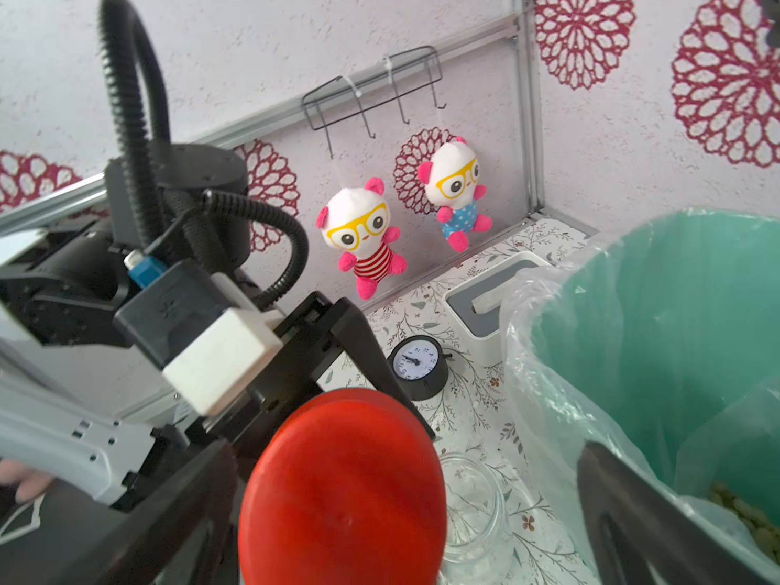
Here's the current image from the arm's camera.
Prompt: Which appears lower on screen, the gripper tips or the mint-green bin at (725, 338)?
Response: the gripper tips

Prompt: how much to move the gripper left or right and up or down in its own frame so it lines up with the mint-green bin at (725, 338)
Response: 26.8cm right, 9.8cm down

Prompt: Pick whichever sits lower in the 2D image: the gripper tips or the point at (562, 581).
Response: the point at (562, 581)

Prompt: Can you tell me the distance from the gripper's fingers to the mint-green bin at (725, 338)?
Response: 33.7cm

